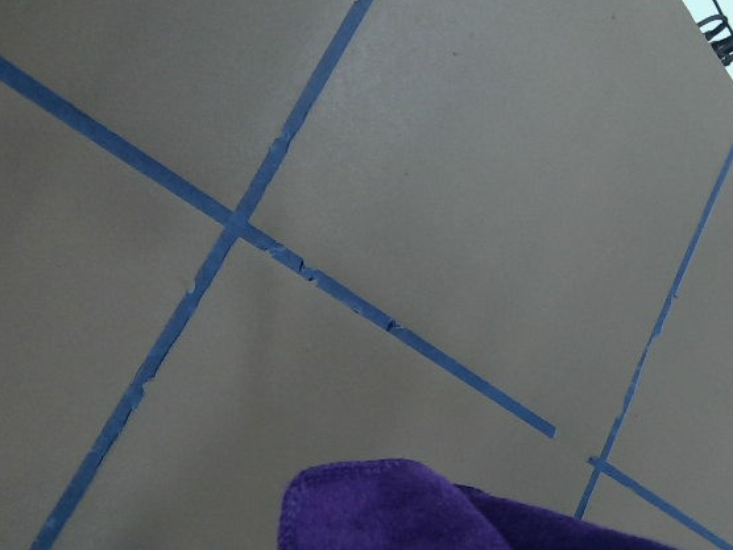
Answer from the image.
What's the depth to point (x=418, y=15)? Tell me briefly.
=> The estimated depth of point (x=418, y=15) from the camera is 416mm.
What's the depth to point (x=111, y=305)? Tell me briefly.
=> The estimated depth of point (x=111, y=305) from the camera is 325mm.
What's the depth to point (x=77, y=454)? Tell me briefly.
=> The estimated depth of point (x=77, y=454) from the camera is 320mm.
